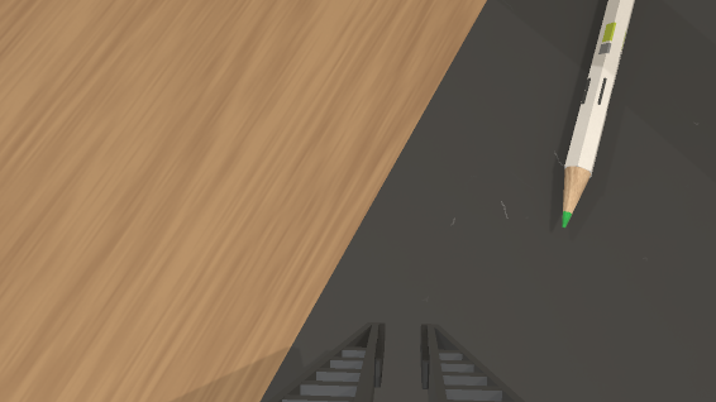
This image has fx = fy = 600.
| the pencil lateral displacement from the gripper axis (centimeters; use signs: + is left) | -7.2 |
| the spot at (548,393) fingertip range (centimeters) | 7.0 |
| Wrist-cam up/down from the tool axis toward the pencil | up |
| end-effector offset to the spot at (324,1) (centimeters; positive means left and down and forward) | [+2.8, -9.0, +7.3] |
